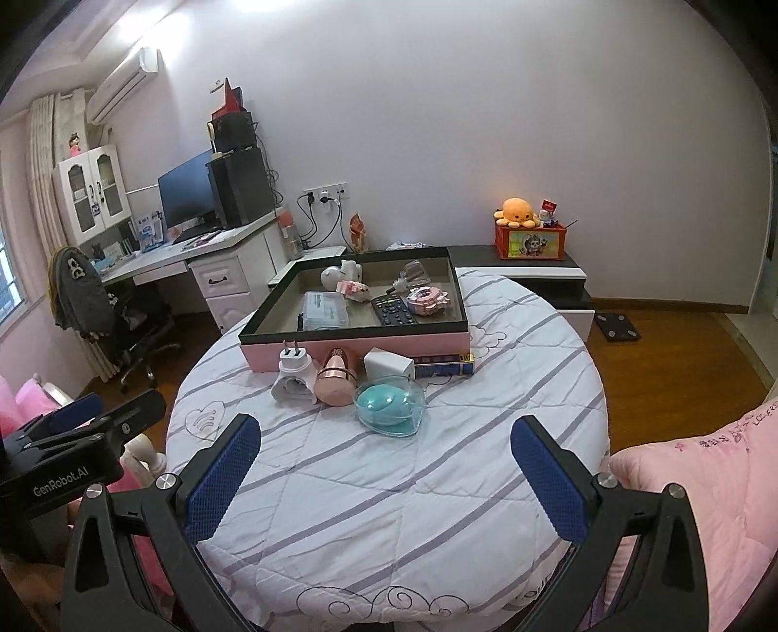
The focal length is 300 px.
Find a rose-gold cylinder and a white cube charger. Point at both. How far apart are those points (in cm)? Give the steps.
Rose-gold cylinder: at (336, 377), depth ≈ 29.6 cm
White cube charger: at (389, 365), depth ≈ 30.5 cm
Offset across the image ≈ 5.4 cm
Depth offset = 30.5 - 29.6 = 0.9 cm
Distance = √(offset across the image² + depth offset²) = √(5.4² + 0.9²) = 5.5 cm
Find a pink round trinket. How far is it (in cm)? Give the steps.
Location: (427, 302)
Edge pixels: (407, 304), (449, 297)
Size in pixels = √((449 - 407)² + (304 - 297)²) = 43 px
True size ≈ 5.9 cm
Distance = focal length · true size / size in pixels = 300 · 5.9 / 43 = 41.2 cm
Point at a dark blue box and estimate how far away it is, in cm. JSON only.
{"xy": [441, 365], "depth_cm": 32.1}
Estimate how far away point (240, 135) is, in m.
1.09
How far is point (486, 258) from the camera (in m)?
1.32
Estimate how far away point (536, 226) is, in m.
1.18
